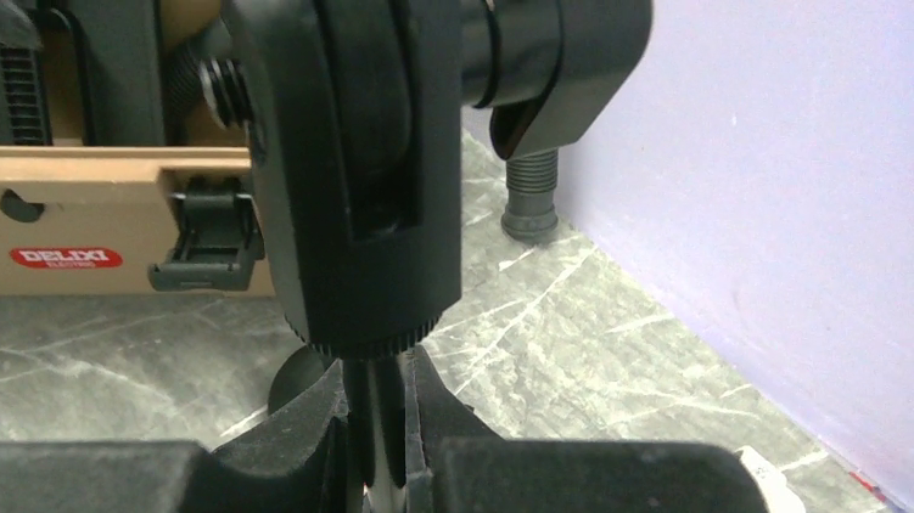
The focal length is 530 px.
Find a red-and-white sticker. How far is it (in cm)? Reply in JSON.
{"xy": [48, 258], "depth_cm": 38.9}
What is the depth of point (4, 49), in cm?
37.9
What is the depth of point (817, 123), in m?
0.322
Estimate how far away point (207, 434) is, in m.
0.389
